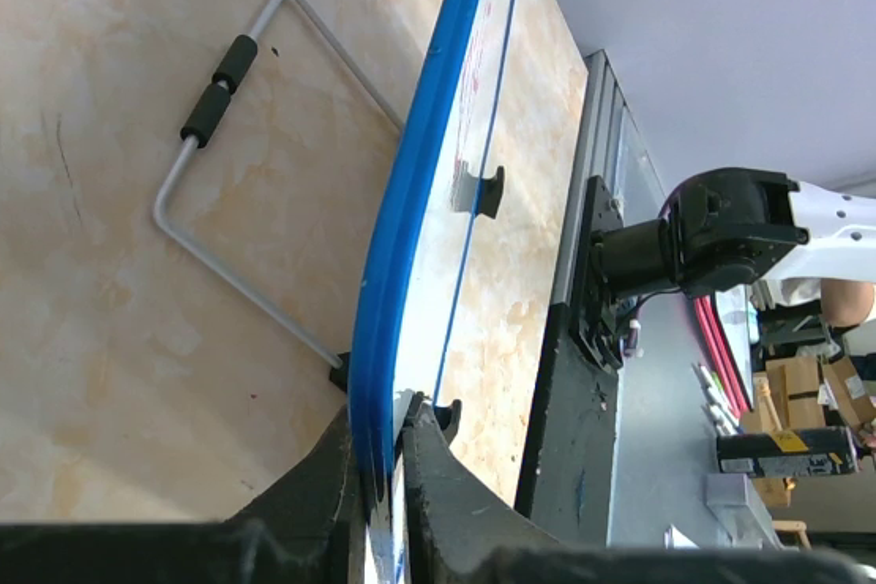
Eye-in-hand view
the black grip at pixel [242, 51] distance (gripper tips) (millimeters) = 182
